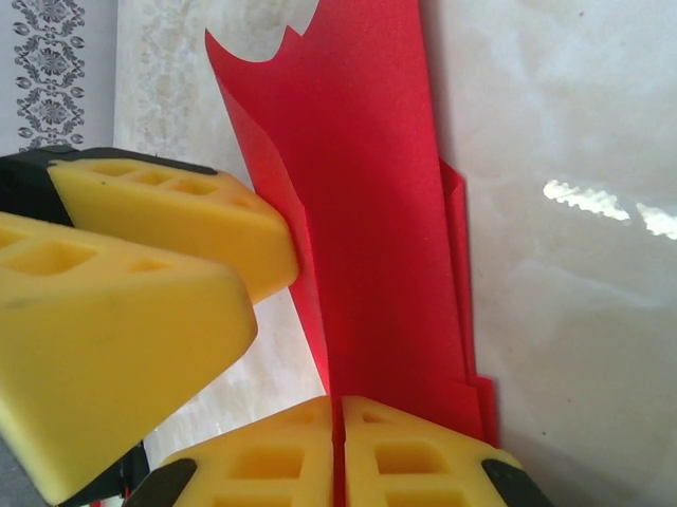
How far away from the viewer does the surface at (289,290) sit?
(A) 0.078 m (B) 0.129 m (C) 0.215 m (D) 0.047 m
B
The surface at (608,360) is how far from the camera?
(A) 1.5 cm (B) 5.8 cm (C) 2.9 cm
B
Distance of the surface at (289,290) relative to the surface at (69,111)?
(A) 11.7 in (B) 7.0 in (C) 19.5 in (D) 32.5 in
C
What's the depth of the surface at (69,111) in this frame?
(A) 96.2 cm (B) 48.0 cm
B
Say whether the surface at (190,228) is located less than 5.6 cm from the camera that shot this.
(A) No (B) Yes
A
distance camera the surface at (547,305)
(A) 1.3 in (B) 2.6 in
B
